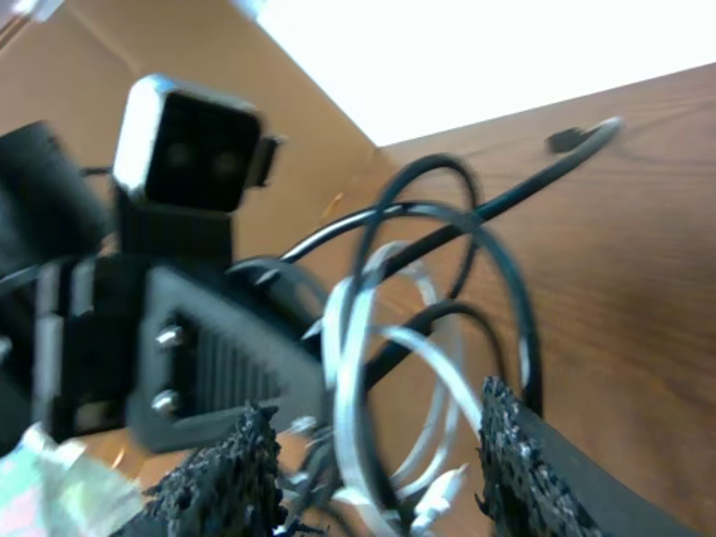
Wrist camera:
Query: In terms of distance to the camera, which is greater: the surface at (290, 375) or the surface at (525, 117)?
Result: the surface at (525, 117)
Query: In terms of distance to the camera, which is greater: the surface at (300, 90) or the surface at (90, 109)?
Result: the surface at (300, 90)
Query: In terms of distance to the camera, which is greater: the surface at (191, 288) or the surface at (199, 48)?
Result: the surface at (199, 48)
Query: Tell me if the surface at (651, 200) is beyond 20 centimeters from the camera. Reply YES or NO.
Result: YES
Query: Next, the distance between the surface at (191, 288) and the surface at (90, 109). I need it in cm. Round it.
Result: 81 centimeters
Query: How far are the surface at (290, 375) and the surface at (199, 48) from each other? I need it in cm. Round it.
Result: 90 centimeters
